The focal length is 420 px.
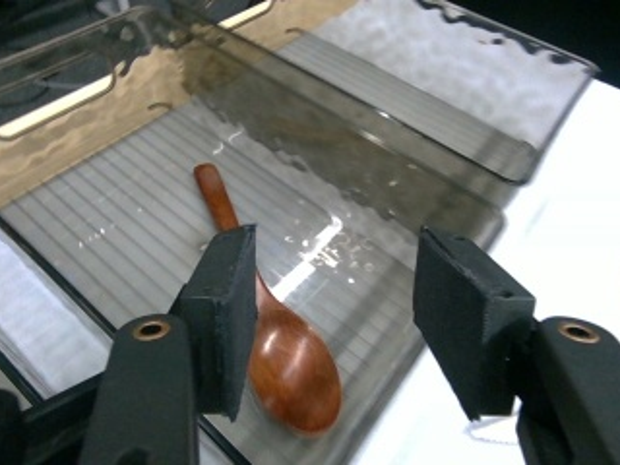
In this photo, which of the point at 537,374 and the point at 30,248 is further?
the point at 30,248

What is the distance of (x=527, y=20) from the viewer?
565 mm

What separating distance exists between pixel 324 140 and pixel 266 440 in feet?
0.537

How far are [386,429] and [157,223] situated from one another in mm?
176

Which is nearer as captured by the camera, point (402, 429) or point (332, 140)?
point (402, 429)

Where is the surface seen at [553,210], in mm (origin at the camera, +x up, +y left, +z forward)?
(16, -174, 304)

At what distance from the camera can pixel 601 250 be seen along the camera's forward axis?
28.7cm

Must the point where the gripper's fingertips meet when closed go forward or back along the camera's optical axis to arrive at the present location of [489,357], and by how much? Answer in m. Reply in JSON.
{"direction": "back", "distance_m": 0.040}

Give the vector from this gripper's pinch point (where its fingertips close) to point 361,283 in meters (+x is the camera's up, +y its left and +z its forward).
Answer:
(-0.023, -0.023, 0.137)

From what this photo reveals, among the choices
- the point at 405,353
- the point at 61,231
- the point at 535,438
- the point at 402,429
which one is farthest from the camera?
the point at 61,231

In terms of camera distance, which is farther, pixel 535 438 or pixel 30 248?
pixel 30 248

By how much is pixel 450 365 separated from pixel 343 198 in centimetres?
19.9

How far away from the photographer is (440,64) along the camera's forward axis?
35.1cm

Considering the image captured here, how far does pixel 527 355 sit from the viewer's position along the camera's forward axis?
71 millimetres

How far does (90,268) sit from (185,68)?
0.164m

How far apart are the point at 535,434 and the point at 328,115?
194mm

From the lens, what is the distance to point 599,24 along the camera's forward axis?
524mm

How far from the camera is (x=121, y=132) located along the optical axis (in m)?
0.299

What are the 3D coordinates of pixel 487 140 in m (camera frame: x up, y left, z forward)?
(0.074, -0.143, 0.342)

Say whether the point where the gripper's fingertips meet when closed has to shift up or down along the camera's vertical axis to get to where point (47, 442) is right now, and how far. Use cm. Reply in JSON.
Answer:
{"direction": "down", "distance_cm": 2.3}

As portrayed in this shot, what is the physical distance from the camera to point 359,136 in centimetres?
22.7

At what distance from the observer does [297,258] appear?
0.256 metres

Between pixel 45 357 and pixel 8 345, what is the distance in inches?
0.81

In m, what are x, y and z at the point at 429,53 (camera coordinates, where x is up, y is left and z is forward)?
(0.149, -0.099, 0.351)

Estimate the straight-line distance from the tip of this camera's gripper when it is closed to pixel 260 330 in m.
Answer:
0.114

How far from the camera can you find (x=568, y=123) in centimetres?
36.5

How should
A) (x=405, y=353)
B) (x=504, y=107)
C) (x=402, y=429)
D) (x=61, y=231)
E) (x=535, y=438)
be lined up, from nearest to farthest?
1. (x=535, y=438)
2. (x=402, y=429)
3. (x=405, y=353)
4. (x=61, y=231)
5. (x=504, y=107)
